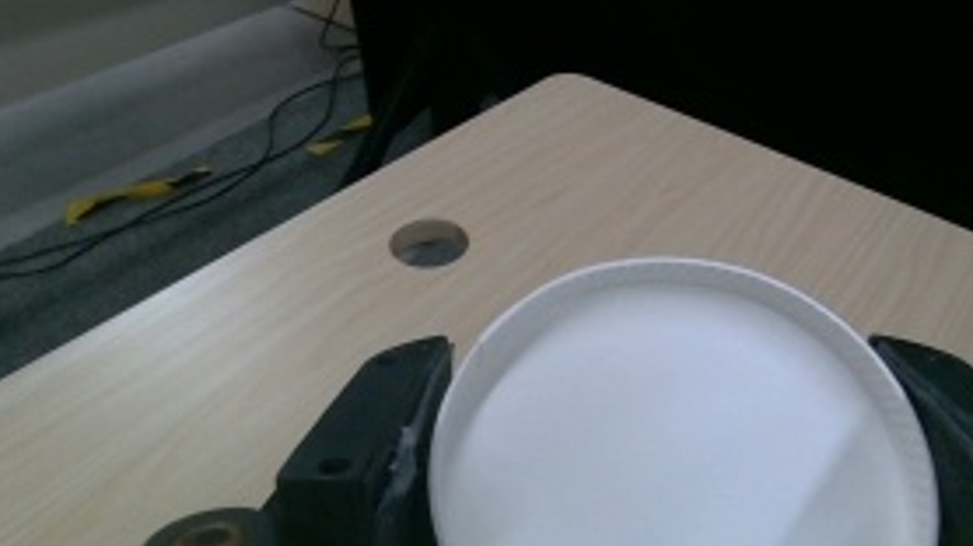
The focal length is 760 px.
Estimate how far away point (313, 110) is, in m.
1.832
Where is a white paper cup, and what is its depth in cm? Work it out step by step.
Pixel: (684, 477)
Edges: (435, 511), (936, 511)
Apparent size = 936 - 435 = 501 px
True size ~ 5.2 cm
Depth = focal length * true size / apparent size = 760 * 5.2 / 501 = 7.9 cm
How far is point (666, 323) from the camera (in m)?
0.091
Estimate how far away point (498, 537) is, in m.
0.079
